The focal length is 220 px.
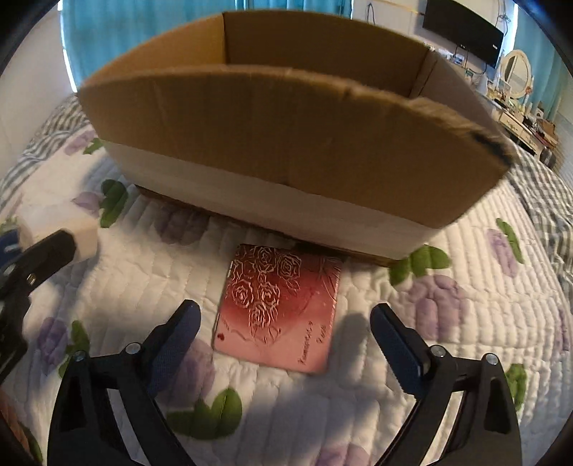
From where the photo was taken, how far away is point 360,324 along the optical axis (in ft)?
0.383

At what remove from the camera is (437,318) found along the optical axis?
0.101 metres

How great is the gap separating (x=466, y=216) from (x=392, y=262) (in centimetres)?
8.9

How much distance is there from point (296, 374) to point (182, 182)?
119 millimetres

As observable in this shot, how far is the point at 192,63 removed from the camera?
147 mm

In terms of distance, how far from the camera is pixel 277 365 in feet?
0.353

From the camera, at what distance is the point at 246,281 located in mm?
127

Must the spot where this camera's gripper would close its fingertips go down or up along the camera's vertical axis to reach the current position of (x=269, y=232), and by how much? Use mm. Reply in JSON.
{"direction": "up", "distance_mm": 42}

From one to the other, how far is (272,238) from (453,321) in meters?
0.125

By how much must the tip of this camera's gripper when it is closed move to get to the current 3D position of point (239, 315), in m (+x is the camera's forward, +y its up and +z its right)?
(-0.010, -0.006, -0.028)

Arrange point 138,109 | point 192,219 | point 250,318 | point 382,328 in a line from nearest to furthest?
point 138,109 < point 382,328 < point 250,318 < point 192,219

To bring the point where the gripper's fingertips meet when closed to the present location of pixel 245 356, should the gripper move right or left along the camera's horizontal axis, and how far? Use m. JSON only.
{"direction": "left", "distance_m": 0.024}

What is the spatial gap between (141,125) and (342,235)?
0.106 m

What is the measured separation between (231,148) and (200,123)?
0.015 metres

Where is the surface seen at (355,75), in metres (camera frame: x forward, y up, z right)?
(0.171, 0.169, 0.071)

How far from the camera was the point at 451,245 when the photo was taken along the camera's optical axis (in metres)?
0.123

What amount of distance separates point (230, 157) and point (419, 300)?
124mm

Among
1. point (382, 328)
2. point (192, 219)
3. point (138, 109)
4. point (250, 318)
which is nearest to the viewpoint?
point (138, 109)

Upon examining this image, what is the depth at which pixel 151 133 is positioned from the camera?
0.073 metres

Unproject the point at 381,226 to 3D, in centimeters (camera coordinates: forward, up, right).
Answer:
(8.9, 0.6, 4.1)

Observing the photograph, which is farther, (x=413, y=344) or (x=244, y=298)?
(x=244, y=298)

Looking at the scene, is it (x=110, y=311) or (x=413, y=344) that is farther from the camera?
(x=110, y=311)

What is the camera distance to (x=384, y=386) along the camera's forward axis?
0.094 meters

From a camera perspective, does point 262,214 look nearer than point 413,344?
No

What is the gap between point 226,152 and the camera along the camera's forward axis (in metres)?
0.074

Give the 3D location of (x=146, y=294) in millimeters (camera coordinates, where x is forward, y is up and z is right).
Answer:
(121, -35, -91)

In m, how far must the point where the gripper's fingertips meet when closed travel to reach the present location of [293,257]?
0.027
